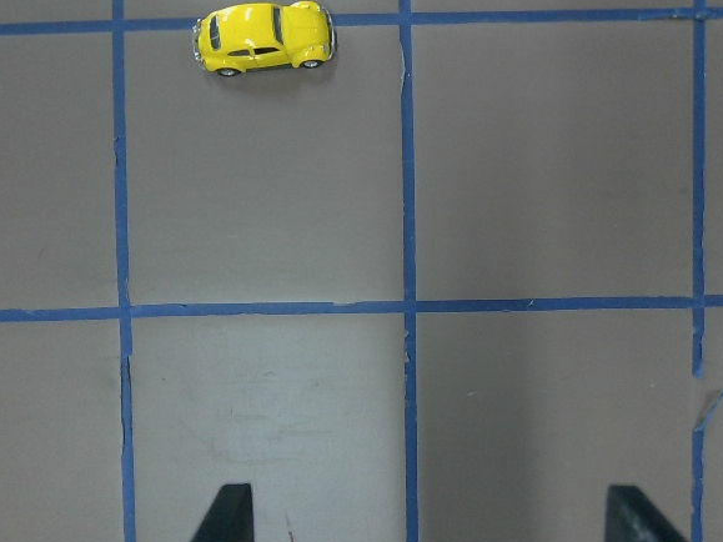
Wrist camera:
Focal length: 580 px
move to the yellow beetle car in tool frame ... left 12 cm, up 22 cm, forward 31 cm
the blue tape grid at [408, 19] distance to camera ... 48 cm
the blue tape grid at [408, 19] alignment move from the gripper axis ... right 1 cm, up 25 cm
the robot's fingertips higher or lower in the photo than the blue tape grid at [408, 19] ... lower
